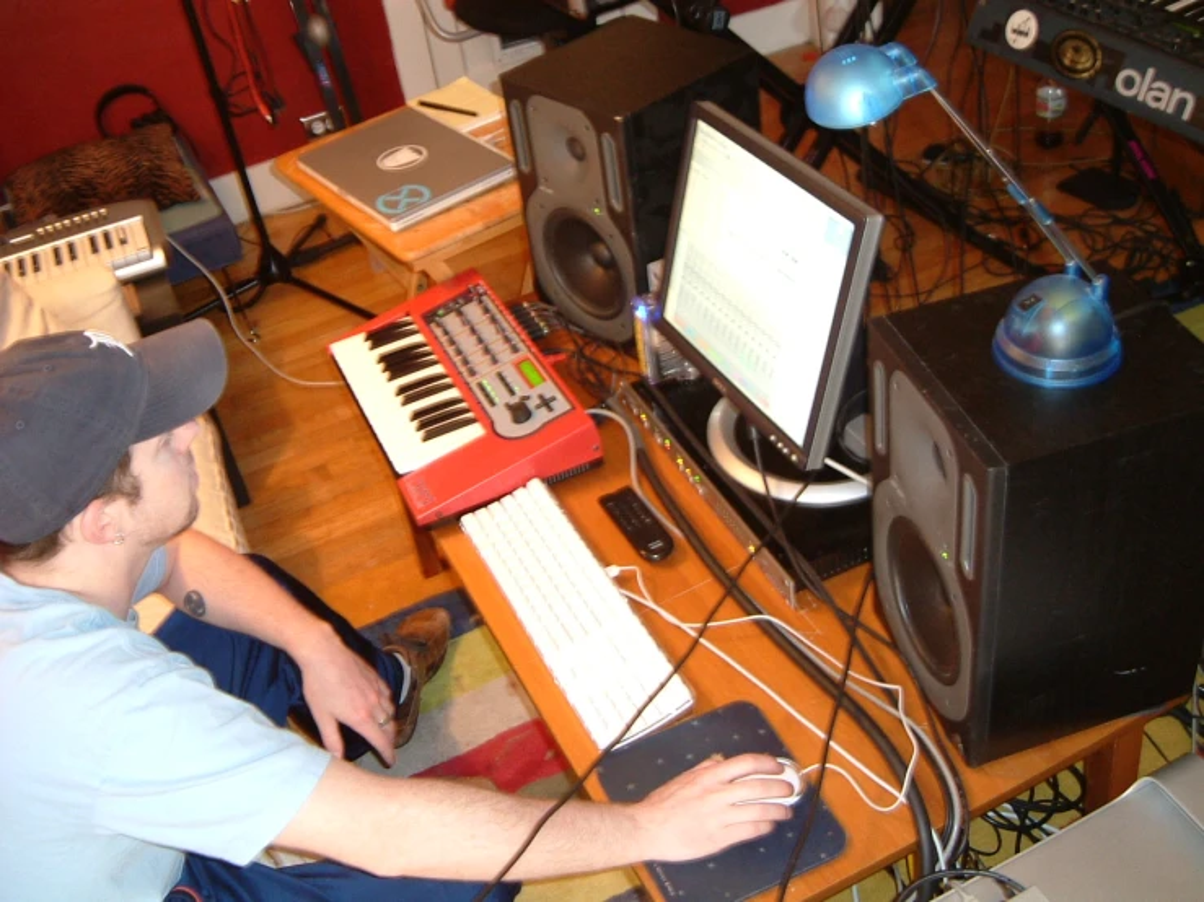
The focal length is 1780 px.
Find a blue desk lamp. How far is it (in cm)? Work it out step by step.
Location: (1045, 305)
Edge pixels: (839, 48), (1107, 376)
Size in pixels = √((1107 − 839)² + (376 − 48)²) = 424 px
Real size ≈ 37.7 cm
Depth = focal length × real size ÷ size in pixels = 1780 × 37.7 ÷ 424 = 158.3 cm
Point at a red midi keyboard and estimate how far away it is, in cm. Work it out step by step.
Location: (463, 401)
Edge pixels: (369, 323), (564, 476)
Size in pixels = √((564 − 369)² + (476 − 323)²) = 248 px
Real size ≈ 31.1 cm
Depth = focal length × real size ÷ size in pixels = 1780 × 31.1 ÷ 248 = 223.2 cm
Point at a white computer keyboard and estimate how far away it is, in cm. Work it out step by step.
Location: (574, 616)
Edge pixels: (496, 502), (652, 726)
Size in pixels = √((652 − 496)² + (726 − 502)²) = 273 px
Real size ≈ 29.6 cm
Depth = focal length × real size ÷ size in pixels = 1780 × 29.6 ÷ 273 = 193.0 cm
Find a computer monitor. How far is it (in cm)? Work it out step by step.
Location: (768, 292)
Edge pixels: (735, 119), (804, 500)
Size in pixels = √((804 − 735)² + (500 − 119)²) = 387 px
Real size ≈ 40.8 cm
Depth = focal length × real size ÷ size in pixels = 1780 × 40.8 ÷ 387 = 187.7 cm
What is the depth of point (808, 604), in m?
1.893
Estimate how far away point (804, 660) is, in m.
1.837
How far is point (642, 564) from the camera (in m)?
1.992
